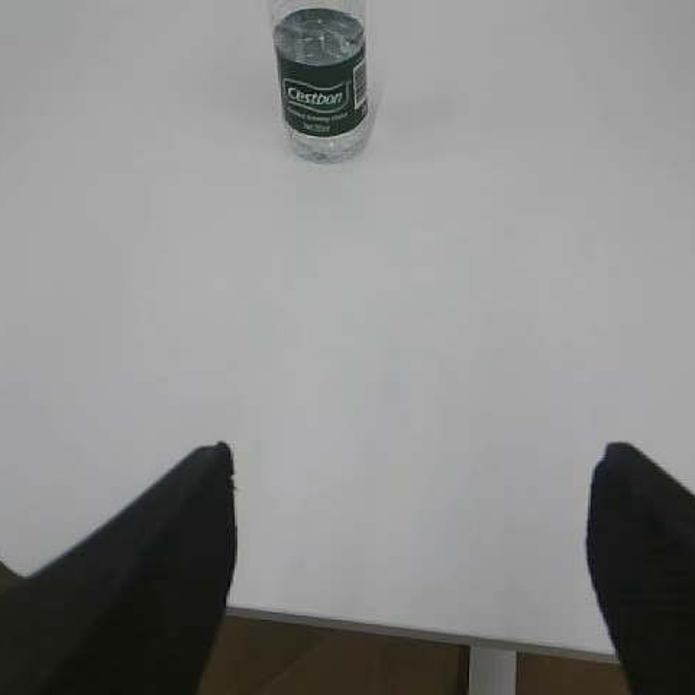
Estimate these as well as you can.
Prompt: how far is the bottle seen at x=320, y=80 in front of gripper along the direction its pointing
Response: about 36.0 cm

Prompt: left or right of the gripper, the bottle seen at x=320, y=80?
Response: left

